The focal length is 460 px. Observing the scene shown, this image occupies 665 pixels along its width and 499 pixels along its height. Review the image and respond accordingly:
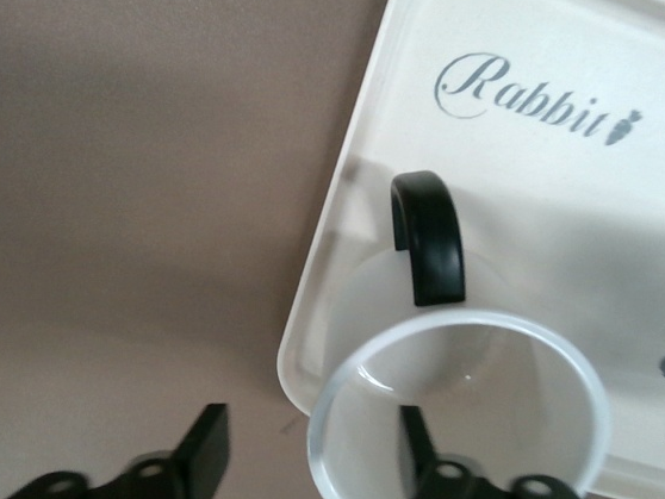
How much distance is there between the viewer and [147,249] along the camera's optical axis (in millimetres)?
216

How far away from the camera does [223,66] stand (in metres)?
0.19

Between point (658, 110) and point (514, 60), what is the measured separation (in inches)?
2.57

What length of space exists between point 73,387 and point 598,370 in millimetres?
272

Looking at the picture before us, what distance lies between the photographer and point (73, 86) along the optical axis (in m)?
0.20

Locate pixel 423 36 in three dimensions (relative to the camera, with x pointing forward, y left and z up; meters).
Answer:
(0.182, -0.036, 0.083)

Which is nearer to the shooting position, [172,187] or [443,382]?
[172,187]

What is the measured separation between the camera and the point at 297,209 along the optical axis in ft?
0.69

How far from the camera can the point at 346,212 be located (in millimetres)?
205

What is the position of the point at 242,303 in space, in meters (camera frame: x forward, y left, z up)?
(0.224, 0.043, -0.026)

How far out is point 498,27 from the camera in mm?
181

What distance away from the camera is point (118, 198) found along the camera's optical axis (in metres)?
0.21

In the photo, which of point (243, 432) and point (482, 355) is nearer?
point (482, 355)

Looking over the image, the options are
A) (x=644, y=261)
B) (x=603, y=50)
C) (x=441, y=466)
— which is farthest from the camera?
(x=644, y=261)

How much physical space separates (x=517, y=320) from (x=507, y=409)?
0.09 metres

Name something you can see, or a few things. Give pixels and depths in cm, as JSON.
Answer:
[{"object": "cup", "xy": [468, 376], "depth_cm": 22.6}]

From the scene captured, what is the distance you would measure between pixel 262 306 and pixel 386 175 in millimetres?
86

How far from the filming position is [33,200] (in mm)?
210
